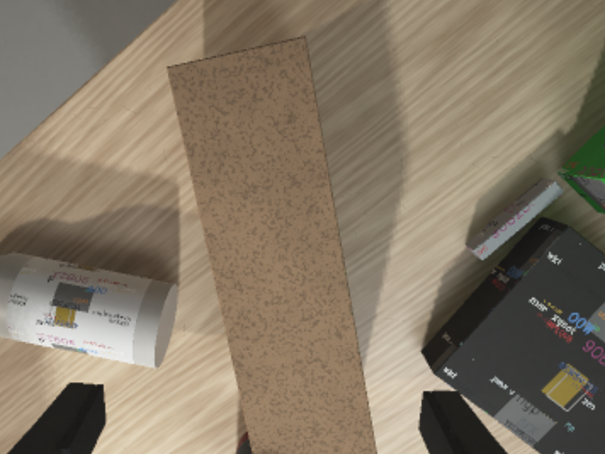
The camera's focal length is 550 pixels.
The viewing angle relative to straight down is 9°.
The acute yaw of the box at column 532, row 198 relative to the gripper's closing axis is 45°.
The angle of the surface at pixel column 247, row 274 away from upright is 90°.
